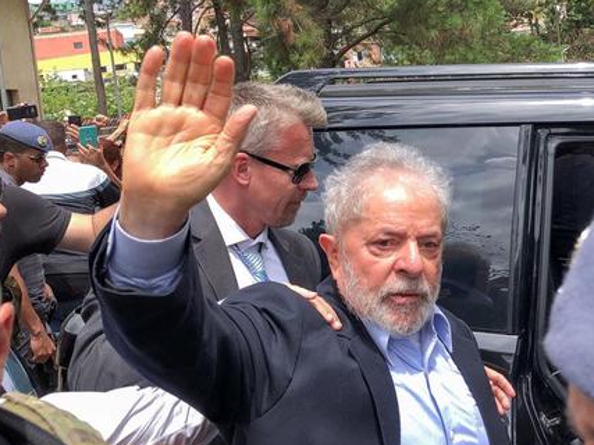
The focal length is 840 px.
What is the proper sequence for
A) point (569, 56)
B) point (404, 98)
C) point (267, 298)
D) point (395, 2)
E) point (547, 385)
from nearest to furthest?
1. point (267, 298)
2. point (547, 385)
3. point (404, 98)
4. point (395, 2)
5. point (569, 56)

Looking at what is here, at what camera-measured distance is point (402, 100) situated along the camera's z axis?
2.61 meters

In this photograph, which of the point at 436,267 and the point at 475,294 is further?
the point at 475,294

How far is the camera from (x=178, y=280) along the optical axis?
1.40 metres

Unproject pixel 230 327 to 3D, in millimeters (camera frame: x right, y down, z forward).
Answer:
(-129, 204, 1650)

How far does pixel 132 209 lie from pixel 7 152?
3.47 metres

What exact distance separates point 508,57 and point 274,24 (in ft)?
13.7

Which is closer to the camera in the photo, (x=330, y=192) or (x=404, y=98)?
(x=330, y=192)

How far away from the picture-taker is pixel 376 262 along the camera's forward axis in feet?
6.50

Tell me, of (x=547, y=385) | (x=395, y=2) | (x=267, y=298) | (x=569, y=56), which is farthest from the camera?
(x=569, y=56)

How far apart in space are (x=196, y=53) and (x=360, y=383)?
2.53ft

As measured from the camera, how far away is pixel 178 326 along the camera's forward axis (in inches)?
56.6

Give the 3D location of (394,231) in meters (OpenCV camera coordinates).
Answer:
(0.23, 0.02, 1.98)

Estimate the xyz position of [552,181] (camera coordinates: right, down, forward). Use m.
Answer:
(0.75, -0.12, 2.44)

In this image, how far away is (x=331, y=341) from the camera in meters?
1.81

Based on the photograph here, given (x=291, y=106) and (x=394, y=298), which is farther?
(x=291, y=106)

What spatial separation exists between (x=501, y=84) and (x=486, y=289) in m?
0.87

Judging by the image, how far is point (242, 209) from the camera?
249 cm

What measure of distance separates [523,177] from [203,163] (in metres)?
1.30

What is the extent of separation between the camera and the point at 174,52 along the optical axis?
1429 millimetres

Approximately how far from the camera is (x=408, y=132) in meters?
2.50

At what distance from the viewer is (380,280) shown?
1.95 metres

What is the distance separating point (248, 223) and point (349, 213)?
1.69 ft
